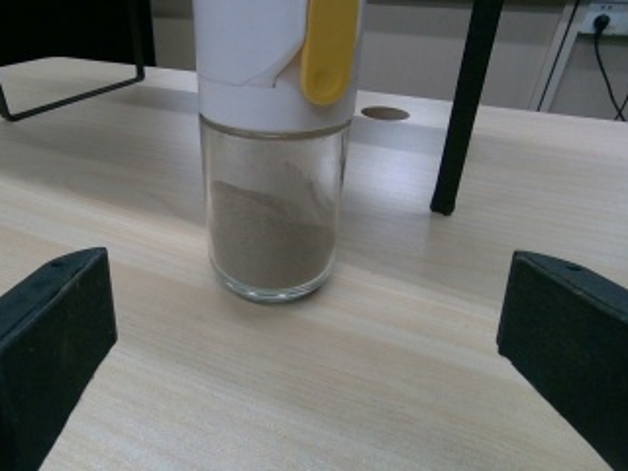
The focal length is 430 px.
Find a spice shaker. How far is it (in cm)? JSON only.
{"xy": [277, 48], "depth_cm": 14.6}
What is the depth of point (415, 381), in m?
0.171
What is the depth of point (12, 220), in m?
0.270
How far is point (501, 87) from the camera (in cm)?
125.0
